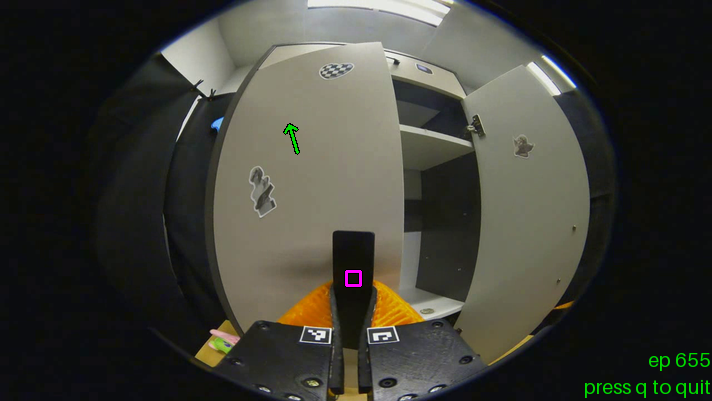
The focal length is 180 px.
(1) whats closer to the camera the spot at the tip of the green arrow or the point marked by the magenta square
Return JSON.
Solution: {"result": "point marked by the magenta square"}
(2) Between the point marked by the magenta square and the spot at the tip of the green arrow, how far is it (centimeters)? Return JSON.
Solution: {"result_cm": 20.7}
